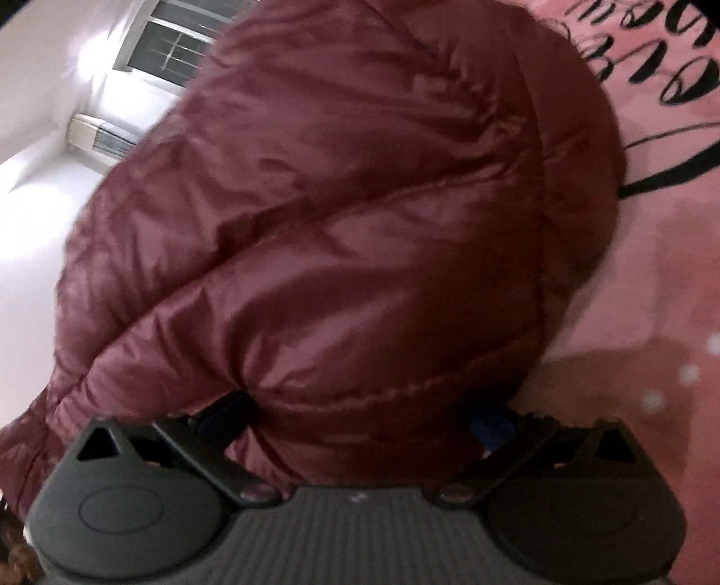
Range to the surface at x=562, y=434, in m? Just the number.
0.074

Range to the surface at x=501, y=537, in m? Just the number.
0.042

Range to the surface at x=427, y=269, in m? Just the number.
0.094

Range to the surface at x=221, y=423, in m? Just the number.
0.095

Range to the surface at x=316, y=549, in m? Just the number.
0.042

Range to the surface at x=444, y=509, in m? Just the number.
0.052

